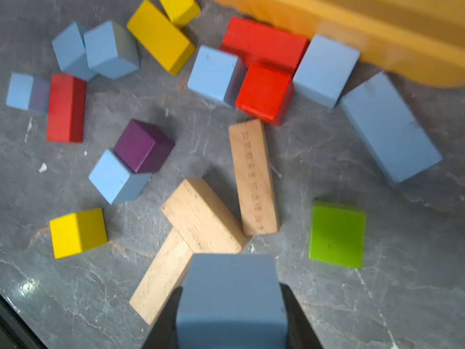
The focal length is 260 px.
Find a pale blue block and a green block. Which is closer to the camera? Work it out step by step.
Pale blue block: pixel (230, 281), depth ≈ 8.2 cm
Green block: pixel (337, 233), depth ≈ 15.1 cm
Comparison: 8.2 < 15.1
Answer: pale blue block
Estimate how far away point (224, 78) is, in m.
0.18
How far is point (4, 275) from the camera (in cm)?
27.3
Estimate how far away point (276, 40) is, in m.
0.18
